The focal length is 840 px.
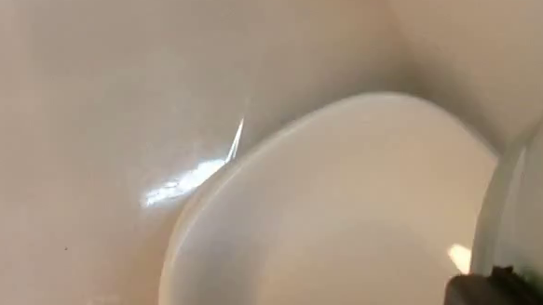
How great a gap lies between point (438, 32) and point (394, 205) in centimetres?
6.5

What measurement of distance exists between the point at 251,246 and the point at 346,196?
0.125ft

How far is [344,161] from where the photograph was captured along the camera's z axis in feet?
0.922

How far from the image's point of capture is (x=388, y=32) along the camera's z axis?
0.324 meters

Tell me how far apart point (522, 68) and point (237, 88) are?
0.100 m

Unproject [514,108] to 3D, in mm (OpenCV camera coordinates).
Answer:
(79, -15, 281)

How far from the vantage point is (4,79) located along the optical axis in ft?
0.963

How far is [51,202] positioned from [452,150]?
0.137 metres

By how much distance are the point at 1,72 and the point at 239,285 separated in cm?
11.6

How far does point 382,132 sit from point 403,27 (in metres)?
0.054

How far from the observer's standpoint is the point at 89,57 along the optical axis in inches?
11.99

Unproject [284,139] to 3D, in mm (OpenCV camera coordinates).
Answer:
(4, -4, 273)

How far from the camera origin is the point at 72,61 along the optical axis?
302mm

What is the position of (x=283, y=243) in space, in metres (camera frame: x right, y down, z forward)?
(0.004, 0.029, 0.272)

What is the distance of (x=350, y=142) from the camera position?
28.2 cm

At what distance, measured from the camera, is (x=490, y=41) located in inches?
11.05

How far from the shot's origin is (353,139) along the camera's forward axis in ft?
0.925

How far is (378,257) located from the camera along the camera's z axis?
11.09 inches
